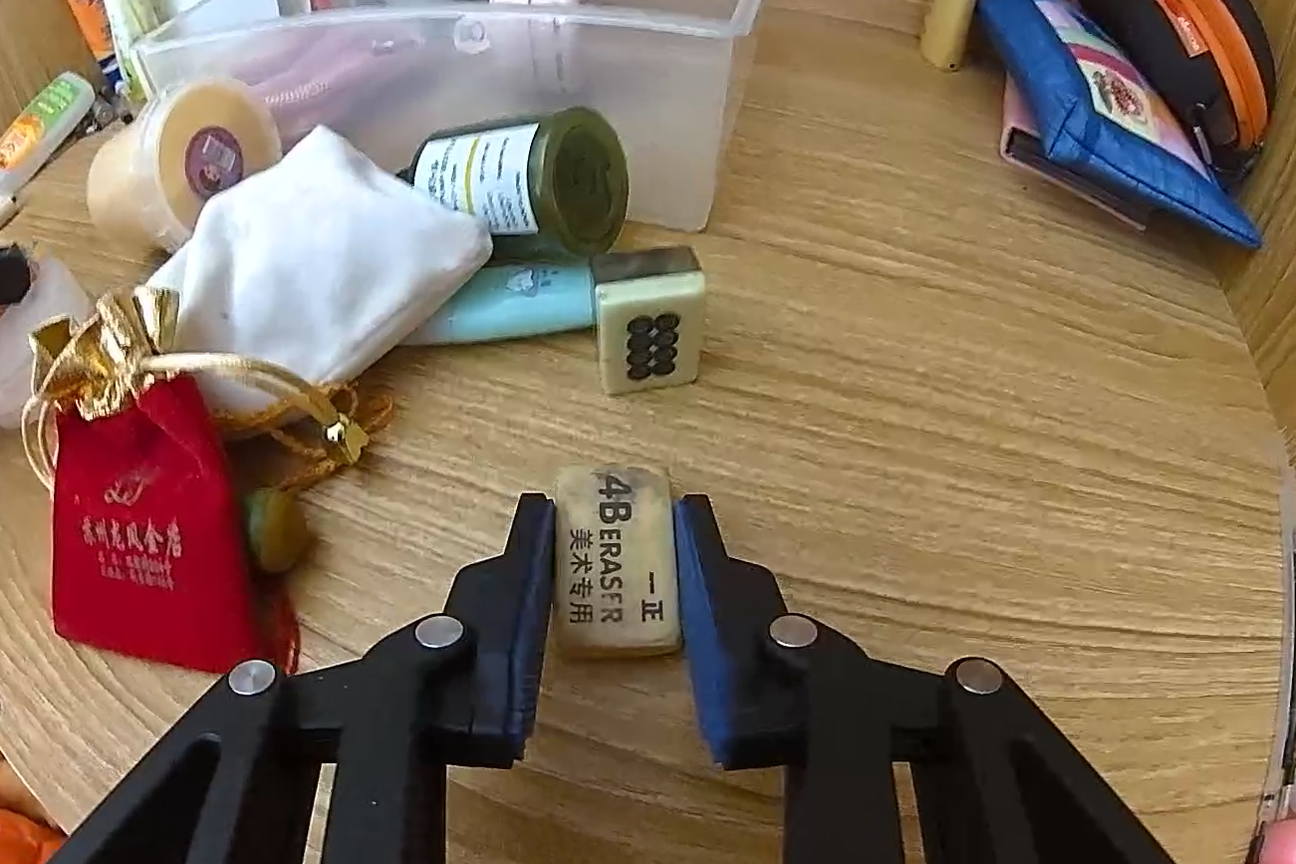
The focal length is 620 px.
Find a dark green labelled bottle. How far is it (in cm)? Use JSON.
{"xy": [548, 179], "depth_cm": 14.4}
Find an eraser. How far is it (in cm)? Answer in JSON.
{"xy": [615, 512], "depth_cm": 11.7}
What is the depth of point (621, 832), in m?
0.090
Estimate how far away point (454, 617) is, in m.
0.077
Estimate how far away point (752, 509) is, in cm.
13.4
